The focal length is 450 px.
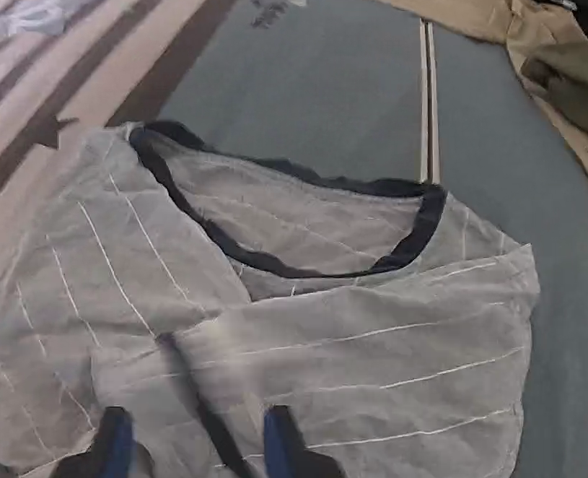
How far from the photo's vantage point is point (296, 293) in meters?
0.26

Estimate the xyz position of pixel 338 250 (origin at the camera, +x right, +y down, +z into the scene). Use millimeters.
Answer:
(29, 7, 293)

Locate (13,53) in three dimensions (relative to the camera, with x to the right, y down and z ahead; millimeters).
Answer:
(-351, -265, 476)

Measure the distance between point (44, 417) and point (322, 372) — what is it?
15.2cm

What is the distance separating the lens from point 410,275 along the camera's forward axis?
0.28m

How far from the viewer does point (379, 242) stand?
297 mm

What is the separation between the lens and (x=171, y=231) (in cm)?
28.1

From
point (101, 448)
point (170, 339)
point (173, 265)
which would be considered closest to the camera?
point (101, 448)

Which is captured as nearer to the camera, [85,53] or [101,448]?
[101,448]

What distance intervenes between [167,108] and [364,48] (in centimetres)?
22.3

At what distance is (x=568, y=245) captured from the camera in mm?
313

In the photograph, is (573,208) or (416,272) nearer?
(416,272)

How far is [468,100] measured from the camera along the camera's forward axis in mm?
412

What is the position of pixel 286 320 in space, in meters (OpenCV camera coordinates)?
(-0.004, 0.044, 0.240)

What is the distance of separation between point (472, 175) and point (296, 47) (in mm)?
226

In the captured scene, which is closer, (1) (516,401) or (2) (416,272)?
(1) (516,401)

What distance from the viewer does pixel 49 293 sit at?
24.2 centimetres

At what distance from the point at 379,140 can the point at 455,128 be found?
8.1 centimetres

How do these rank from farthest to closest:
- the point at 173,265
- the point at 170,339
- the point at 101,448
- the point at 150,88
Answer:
the point at 150,88, the point at 173,265, the point at 170,339, the point at 101,448

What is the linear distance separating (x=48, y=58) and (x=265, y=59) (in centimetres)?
26.4

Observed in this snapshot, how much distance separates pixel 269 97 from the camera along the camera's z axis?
15.48 inches

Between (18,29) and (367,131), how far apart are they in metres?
0.53

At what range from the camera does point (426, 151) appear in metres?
0.36
